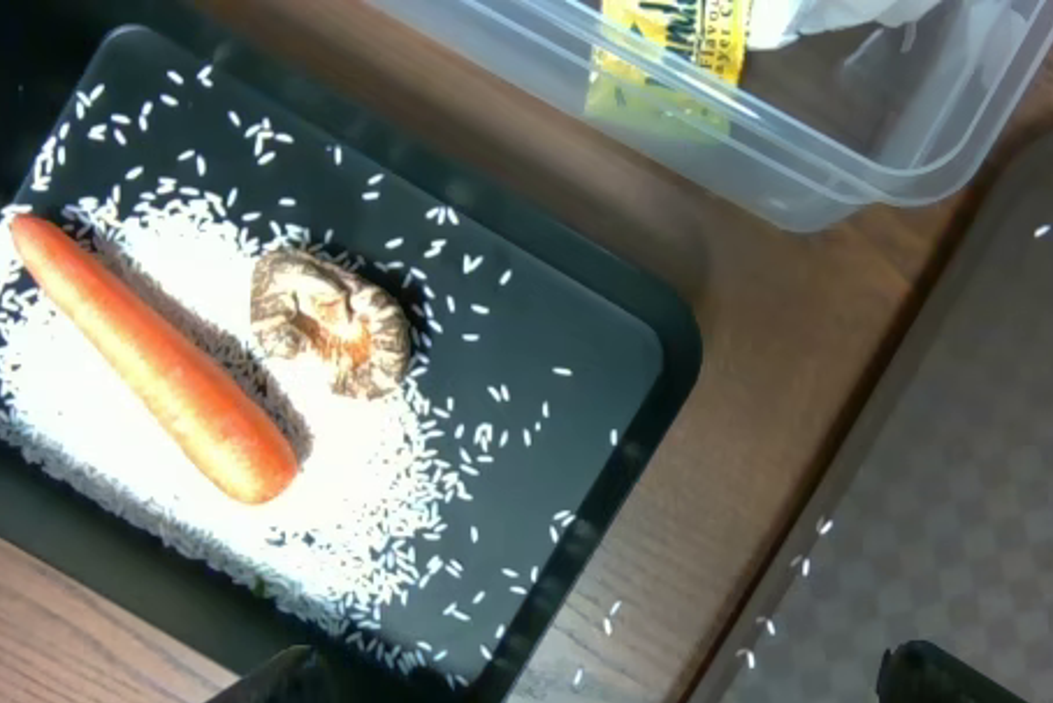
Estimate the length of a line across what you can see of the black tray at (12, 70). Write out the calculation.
Actual size ≈ 20.1 cm
Opposite edges: (102, 592), (376, 120)
Size in pixels = √((376 − 102)² + (592 − 120)²) = 546 px
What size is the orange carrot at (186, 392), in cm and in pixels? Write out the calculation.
Actual size ≈ 13.9 cm
Opposite edges: (21, 216), (280, 492)
Size in pixels = √((280 − 21)² + (492 − 216)²) = 378 px
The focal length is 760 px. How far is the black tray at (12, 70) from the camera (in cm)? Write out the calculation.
Distance = focal length × actual size / size in pixels = 760 × 20.1 / 546 = 28.0 cm
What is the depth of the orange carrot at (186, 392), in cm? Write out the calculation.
Distance = focal length × actual size / size in pixels = 760 × 13.9 / 378 = 27.9 cm
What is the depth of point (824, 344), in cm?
29.3
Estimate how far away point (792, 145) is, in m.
0.195
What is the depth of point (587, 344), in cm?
28.9
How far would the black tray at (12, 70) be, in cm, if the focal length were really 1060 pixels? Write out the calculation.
Distance = focal length × actual size / size in pixels = 1060 × 20.1 / 546 = 39.0 cm
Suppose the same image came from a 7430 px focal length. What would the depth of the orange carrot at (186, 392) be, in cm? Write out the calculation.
Distance = focal length × actual size / size in pixels = 7430 × 13.9 / 378 = 273.2 cm
